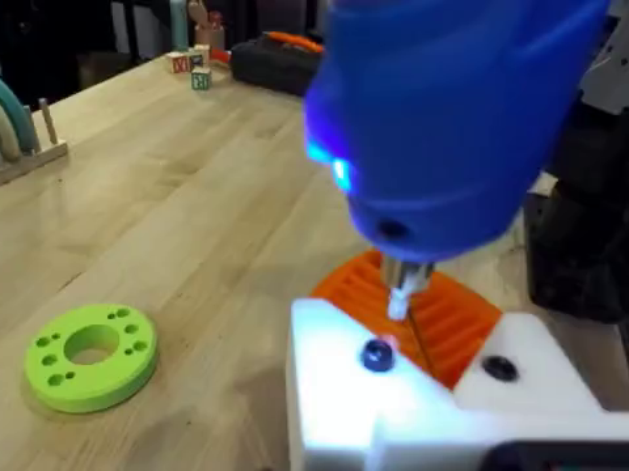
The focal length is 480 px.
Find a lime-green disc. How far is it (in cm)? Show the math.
Pixel: (81, 381)
Endpoints: (25, 359), (156, 359)
Span in pixels = 156 − 25 = 131 px
Real span ≈ 8.8 cm
Depth = focal length × real span ÷ span in pixels = 480 × 8.8 ÷ 131 = 32.2 cm
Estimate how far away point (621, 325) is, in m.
0.397
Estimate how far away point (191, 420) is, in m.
0.316
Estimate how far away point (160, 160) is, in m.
0.621
